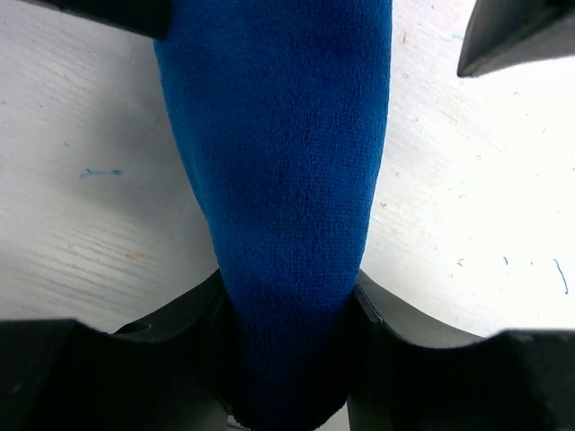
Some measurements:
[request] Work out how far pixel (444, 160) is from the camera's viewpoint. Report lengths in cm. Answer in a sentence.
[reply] Measured from the camera, pixel (444, 160) is 19.1 centimeters away.
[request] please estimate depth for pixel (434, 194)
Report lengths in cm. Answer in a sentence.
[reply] The distance between the camera and pixel (434, 194) comes out to 18.9 centimeters.
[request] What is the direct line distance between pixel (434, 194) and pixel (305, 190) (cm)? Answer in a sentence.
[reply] Pixel (305, 190) lies at a distance from pixel (434, 194) of about 12.0 centimeters.
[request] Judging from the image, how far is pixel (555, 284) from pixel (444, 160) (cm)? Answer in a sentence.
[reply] The direct distance between pixel (555, 284) and pixel (444, 160) works out to 10.8 centimeters.
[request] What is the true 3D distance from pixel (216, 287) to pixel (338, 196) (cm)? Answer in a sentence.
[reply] The 3D distance between pixel (216, 287) and pixel (338, 196) comes to 4.4 centimeters.
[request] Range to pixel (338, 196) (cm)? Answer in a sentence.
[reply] Pixel (338, 196) is at a depth of 9.5 centimeters.
